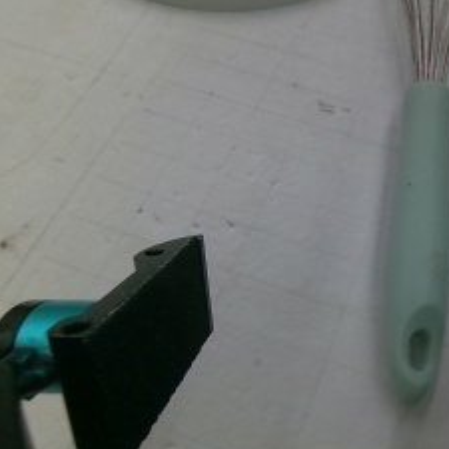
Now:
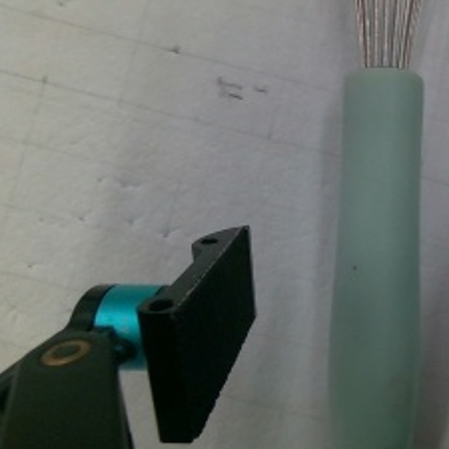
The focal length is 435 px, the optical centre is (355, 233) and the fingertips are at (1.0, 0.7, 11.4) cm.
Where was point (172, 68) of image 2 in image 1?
[291, 94]
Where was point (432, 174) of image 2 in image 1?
out of view
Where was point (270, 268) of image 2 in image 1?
[343, 210]
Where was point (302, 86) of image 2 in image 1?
[373, 109]
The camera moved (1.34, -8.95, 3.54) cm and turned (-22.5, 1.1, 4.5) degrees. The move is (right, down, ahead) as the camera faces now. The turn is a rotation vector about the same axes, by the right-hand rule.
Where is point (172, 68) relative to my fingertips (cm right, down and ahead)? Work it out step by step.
In image 1: (291, 94)
Lens distortion: small
Corrected for the turn = (291, 94) rotated by (22.5, -1.1, -4.5) degrees = (244, -128)
Shift in y = -128 - 68 = -196 px
Pixels from centre = -128 - 233 = -361 px
Depth = (focal length * move down - pixels from centre * move ahead) / shift = (435 * (-8.95) - (-361) * 3.54) / (-196) = (-3893.25 - (-1277.94)) / (-196) = -2615.31 / (-196) = 13.3 cm
Right of the camera = (x - centre x) * depth / focal length = (172 - 355) * 13.3 / 435 = -5.6 cm
Down from the camera = (y - centre y) * depth / focal length = (68 - 233) * 13.3 / 435 = -5.0 cm
From the fingertips = (right, down, depth) - fingertips = (-5.6, -5.0, 13.3) - (1.0, 0.7, 11.4) = (-6.6, -5.7, 1.9) cm
Is that point where the fingertips would close? no
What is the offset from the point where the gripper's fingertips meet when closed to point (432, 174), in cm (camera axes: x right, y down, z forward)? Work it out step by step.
In image 1: out of view, so can't triangulate
Depth by eye ≈ 13.6 cm
Right of the camera = (x - centre x) * depth / focal length = (432 - 355) * 13.6 / 435 = 2.4 cm
Down from the camera = (y - centre y) * depth / focal length = (174 - 233) * 13.6 / 435 = -1.8 cm
From the fingertips = (right, down, depth) - fingertips = (2.4, -1.8, 13.6) - (1.0, 0.7, 11.4) = (1.4, -2.5, 2.2) cm
Is that point where the fingertips would close? no
